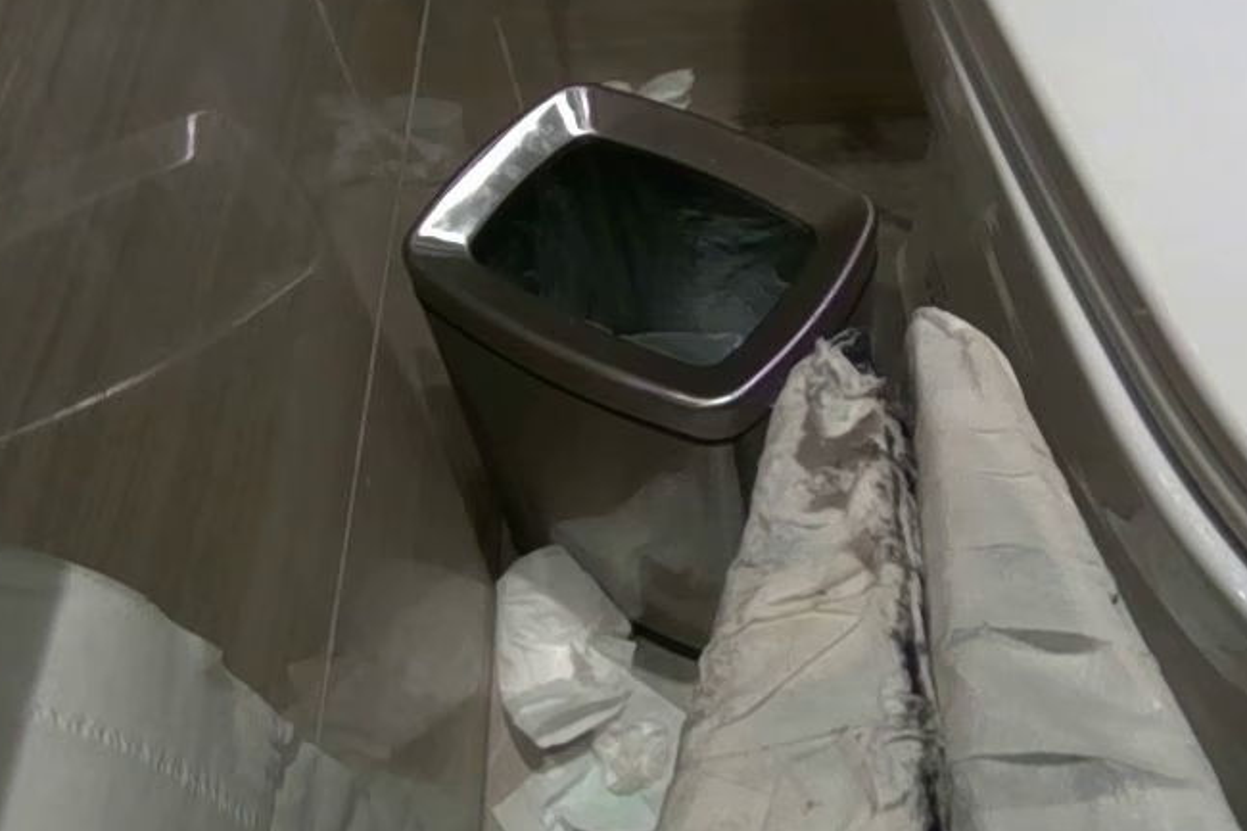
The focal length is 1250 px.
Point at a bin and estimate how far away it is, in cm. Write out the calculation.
Pixel: (637, 254)
Endpoints: (512, 533), (705, 120)
Span in pixels = √((705 - 512)² + (533 - 120)²) = 456 px
True span ≈ 27.8 cm
Distance from the camera = focal length · true span / span in pixels = 1250 · 27.8 / 456 = 76.2 cm
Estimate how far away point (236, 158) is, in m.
0.443
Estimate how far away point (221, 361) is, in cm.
41.6
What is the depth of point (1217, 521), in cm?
39.3
